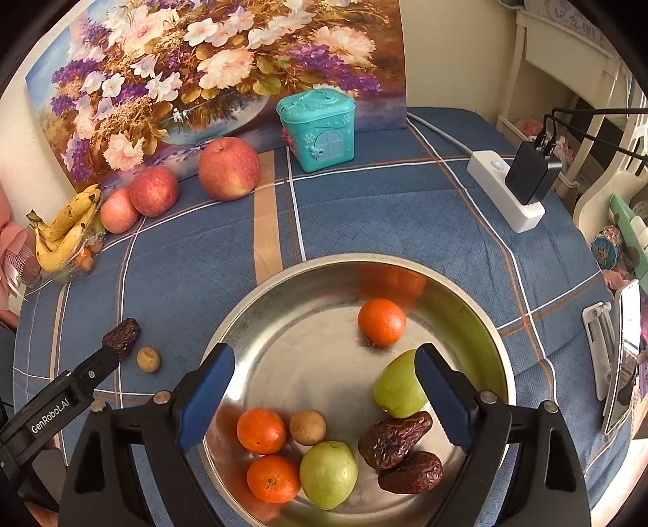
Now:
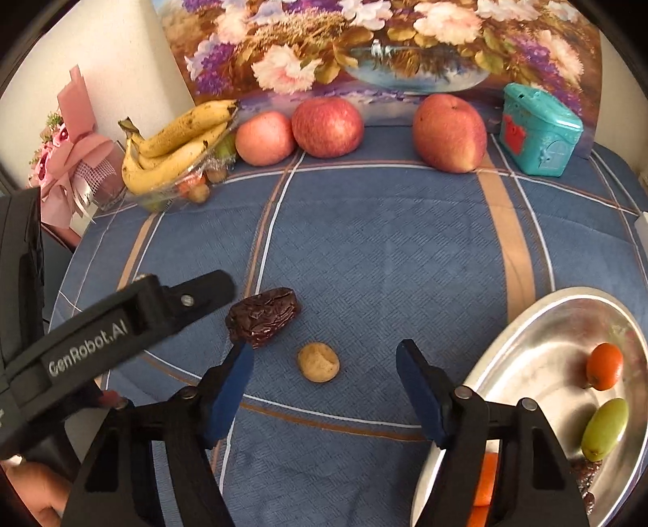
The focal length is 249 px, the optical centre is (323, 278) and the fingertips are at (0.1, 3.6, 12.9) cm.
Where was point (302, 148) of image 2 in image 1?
[141, 213]
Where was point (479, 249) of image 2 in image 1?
[235, 257]
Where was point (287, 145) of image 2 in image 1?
[132, 213]
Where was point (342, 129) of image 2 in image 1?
[156, 194]
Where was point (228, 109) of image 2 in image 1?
[89, 198]
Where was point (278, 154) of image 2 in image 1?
[127, 222]
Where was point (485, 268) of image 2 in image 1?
[239, 270]
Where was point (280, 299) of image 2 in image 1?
[125, 325]
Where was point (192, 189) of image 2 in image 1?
[81, 262]
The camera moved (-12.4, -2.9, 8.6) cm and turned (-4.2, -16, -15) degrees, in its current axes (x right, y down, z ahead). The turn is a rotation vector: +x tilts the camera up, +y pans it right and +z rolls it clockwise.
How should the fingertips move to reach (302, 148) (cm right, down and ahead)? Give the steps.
Match in image 1: (141, 213)
Lens distortion: too large to triangulate
Depth by eye ≈ 24.9 cm
Right of the camera ≈ -2.3 cm
Down from the camera ≈ -14.5 cm
Offset = (right, down, depth) − fingertips = (-2.3, -14.5, 24.9) − (0.1, 3.6, 12.9) = (-2.4, -18.1, 12.0) cm
Would closing now pinch that exact spot? no
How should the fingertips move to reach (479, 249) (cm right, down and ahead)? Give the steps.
Match in image 1: (235, 257)
Lens distortion: too large to triangulate
Depth by eye ≈ 15.8 cm
Right of the camera ≈ 11.7 cm
Down from the camera ≈ -2.2 cm
Offset = (right, down, depth) − fingertips = (11.7, -2.2, 15.8) − (0.1, 3.6, 12.9) = (11.6, -5.8, 2.9) cm
Would closing now pinch that exact spot? no
